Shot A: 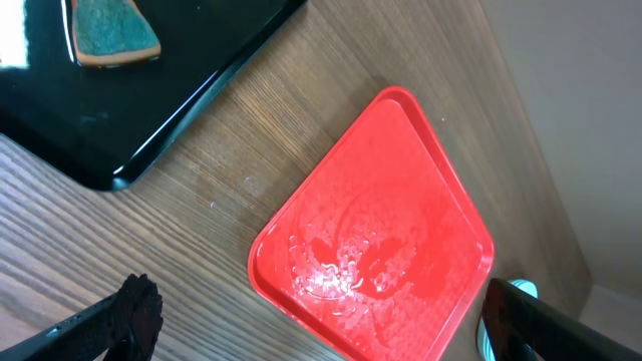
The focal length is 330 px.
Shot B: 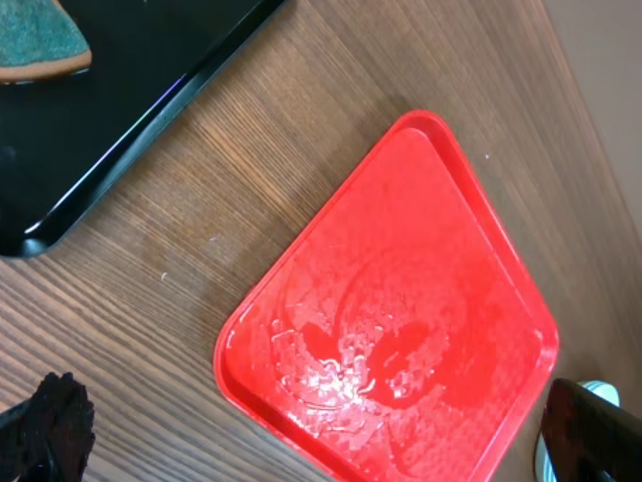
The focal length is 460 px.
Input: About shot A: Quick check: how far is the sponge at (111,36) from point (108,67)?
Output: 31mm.
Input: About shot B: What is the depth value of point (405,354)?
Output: 446mm.
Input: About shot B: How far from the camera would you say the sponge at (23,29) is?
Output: 224mm.
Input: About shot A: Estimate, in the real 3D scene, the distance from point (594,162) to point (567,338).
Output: 703mm.
